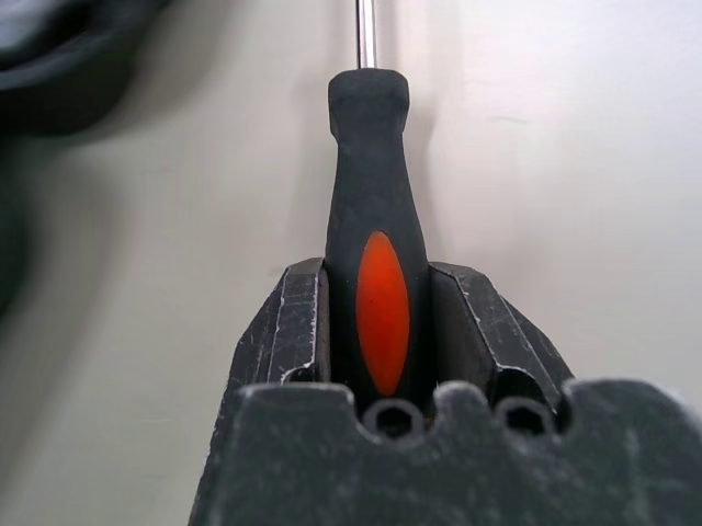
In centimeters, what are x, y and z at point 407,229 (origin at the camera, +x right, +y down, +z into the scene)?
(1.3, -0.7, 9.1)

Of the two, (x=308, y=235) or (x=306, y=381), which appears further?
(x=308, y=235)

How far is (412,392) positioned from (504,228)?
0.172ft

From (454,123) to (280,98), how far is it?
5.0 centimetres

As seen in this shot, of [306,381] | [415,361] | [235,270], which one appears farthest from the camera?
[235,270]

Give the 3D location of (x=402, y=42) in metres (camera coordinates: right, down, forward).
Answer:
(0.017, -0.066, 0.129)

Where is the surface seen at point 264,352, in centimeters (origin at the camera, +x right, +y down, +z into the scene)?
(-1.2, 1.3, 6.3)

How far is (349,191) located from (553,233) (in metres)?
0.06

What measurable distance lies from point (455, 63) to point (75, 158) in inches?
4.38

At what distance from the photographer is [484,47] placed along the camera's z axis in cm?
12.9

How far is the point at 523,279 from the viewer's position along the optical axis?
0.351 feet

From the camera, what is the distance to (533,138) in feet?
0.39

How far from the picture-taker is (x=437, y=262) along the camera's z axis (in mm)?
100

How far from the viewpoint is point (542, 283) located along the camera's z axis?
10.7 cm

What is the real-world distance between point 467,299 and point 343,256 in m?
0.03

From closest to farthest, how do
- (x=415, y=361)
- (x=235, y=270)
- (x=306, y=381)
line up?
(x=306, y=381)
(x=415, y=361)
(x=235, y=270)

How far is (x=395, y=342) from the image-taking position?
0.08 metres

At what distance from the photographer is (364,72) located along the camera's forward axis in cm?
10.0

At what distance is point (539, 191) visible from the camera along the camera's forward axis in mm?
115

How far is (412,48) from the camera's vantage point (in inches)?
5.06

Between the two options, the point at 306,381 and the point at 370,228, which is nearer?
the point at 306,381

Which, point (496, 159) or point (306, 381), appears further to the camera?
point (496, 159)

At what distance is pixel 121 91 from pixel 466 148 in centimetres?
9.9
